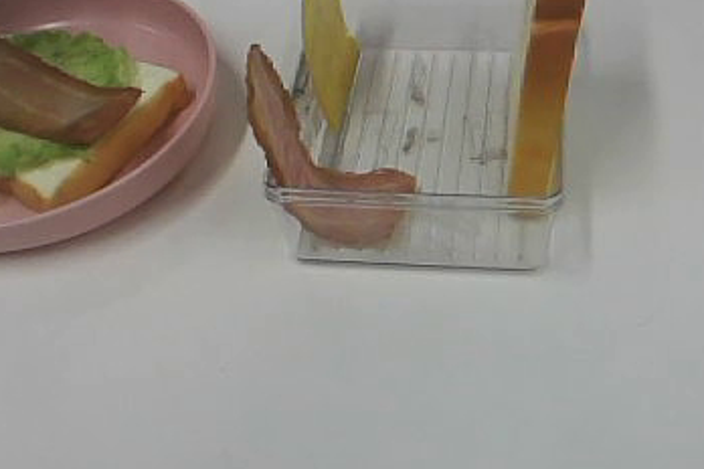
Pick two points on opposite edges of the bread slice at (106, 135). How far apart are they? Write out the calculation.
Physical size ~ 10.6 cm
Endpoints: (21, 200), (181, 79)
Size in the image = sqrt((181 - 21)**2 + (200 - 79)**2) = 201 px
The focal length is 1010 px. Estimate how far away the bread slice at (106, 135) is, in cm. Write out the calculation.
Depth = focal length * physical size / size in the image = 1010 * 10.6 / 201 = 53.3 cm
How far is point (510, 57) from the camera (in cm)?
57.6
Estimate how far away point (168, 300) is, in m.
0.47
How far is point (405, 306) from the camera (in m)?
0.46
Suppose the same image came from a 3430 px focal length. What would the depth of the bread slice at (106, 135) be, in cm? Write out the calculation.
Depth = focal length * physical size / size in the image = 3430 * 10.6 / 201 = 180.9 cm
